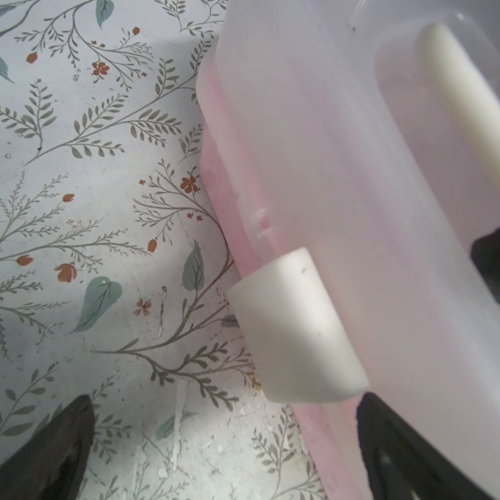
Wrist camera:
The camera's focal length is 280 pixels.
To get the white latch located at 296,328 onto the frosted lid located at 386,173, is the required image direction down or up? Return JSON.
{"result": "up"}
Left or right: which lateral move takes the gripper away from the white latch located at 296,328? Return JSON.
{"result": "left"}
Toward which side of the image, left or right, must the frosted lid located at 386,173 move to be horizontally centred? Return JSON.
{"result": "left"}
